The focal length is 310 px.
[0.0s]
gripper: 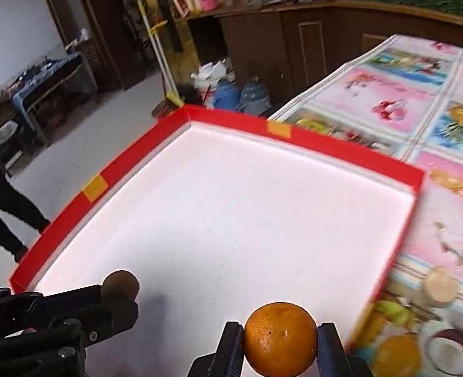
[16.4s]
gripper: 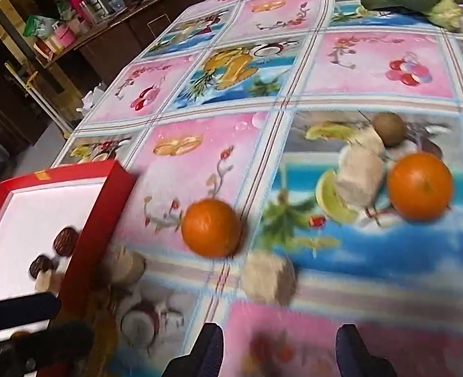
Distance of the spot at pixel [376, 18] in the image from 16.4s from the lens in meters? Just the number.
0.304
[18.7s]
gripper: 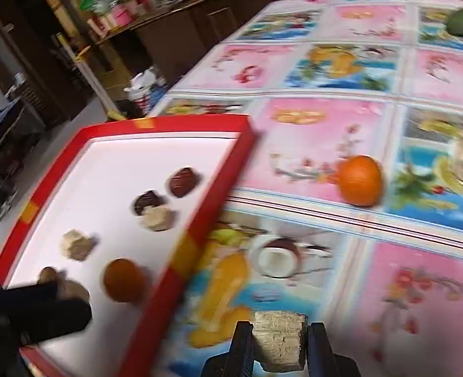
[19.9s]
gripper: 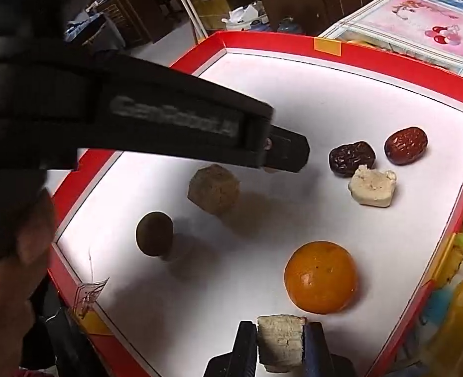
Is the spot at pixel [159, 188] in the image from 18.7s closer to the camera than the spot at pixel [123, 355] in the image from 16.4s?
No.
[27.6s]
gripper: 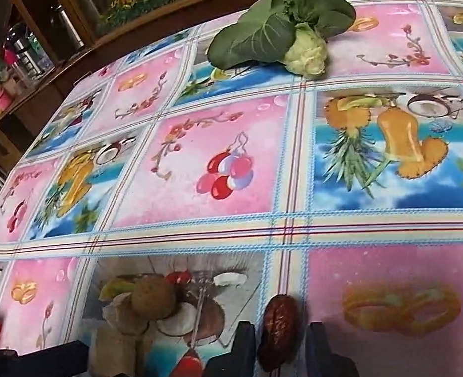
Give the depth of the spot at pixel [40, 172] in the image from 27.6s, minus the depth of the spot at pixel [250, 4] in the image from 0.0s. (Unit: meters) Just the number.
-1.063
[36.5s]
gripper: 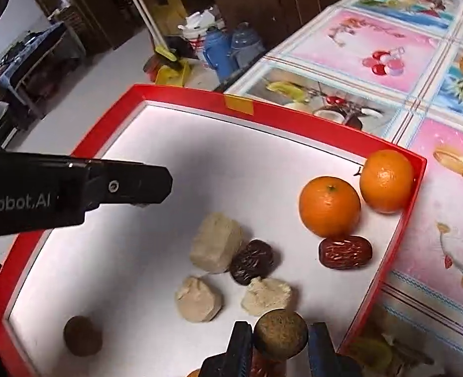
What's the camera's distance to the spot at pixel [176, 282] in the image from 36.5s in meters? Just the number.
0.178
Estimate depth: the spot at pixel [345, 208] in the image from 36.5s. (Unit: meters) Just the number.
0.146
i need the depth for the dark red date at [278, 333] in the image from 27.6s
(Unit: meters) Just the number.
0.111
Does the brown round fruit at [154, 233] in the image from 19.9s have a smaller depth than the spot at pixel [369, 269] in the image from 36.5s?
No.
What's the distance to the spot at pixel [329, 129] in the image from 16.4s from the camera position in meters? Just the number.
0.208
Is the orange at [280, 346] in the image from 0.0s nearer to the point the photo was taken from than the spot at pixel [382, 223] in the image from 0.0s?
Yes.
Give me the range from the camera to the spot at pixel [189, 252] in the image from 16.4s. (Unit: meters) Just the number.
0.191
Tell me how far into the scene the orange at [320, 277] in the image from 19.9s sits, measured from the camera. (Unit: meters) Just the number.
0.117
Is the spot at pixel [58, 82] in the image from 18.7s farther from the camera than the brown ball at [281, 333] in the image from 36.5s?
Yes.
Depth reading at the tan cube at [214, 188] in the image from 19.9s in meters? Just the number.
0.166
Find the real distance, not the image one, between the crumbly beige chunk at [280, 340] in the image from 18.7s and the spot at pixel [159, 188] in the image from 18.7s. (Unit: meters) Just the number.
0.207
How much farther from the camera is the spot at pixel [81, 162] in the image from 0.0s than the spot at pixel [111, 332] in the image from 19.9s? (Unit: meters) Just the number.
2.138
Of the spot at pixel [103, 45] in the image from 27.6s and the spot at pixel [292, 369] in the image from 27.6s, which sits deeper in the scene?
spot at pixel [103, 45] in the image from 27.6s
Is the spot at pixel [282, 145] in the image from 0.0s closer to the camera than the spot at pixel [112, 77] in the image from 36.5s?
Yes.
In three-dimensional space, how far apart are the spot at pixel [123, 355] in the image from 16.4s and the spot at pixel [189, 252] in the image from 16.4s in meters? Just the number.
0.079
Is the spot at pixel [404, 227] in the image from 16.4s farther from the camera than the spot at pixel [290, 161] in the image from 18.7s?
No.
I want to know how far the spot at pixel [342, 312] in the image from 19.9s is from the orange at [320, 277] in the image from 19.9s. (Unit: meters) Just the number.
0.027
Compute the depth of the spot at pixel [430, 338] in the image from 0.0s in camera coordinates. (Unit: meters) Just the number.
0.136
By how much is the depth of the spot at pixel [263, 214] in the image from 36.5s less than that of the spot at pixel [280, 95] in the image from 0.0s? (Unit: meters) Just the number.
1.403
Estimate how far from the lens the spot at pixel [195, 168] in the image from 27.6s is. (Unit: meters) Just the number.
0.222
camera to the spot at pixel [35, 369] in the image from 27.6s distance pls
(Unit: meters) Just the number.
0.112
